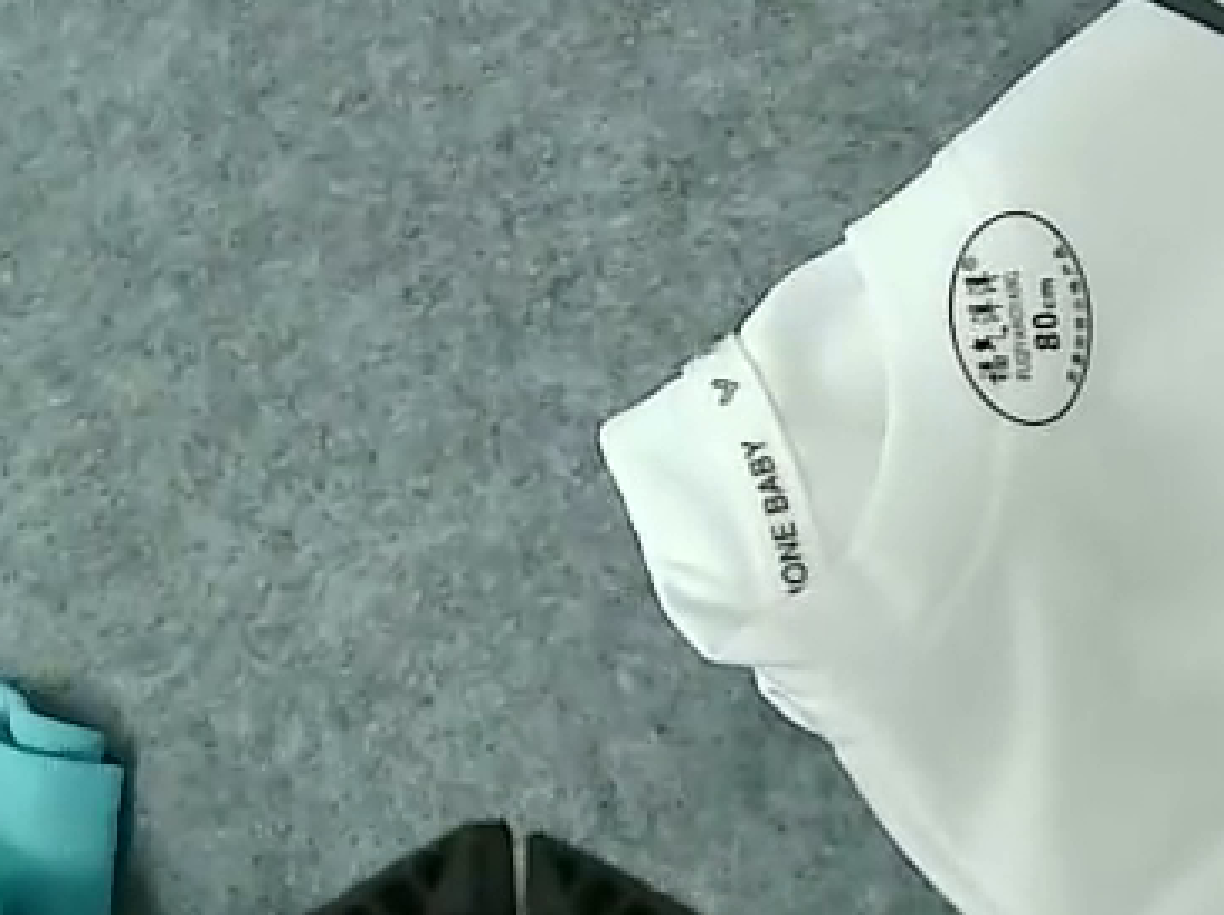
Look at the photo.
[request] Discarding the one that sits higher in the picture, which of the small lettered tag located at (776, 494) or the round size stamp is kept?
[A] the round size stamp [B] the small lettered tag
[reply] [B] the small lettered tag
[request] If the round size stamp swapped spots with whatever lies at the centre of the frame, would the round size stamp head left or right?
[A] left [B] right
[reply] [A] left
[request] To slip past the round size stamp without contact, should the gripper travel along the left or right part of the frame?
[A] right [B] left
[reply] [B] left
